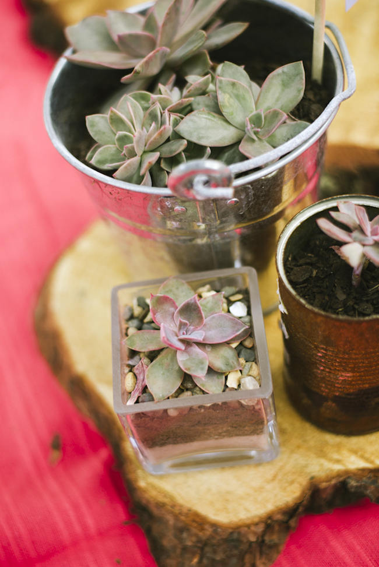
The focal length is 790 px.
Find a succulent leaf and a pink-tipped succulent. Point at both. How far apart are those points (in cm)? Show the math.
Succulent leaf: at (208, 129), depth ~ 43.1 cm
Pink-tipped succulent: at (187, 341), depth ~ 42.4 cm
Offset across the image ~ 11.6 cm
Depth offset = 43.1 - 42.4 = 0.7 cm
Total distance = sqrt(offset across the image**2 + depth offset**2) = sqrt(11.6**2 + 0.7**2) = 11.6 cm
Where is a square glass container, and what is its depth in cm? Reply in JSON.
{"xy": [197, 414], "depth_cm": 43.3}
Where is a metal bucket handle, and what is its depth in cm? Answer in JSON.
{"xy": [218, 171], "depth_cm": 36.3}
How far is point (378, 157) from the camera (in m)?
0.511
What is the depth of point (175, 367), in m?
0.424
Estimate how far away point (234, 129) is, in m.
0.436
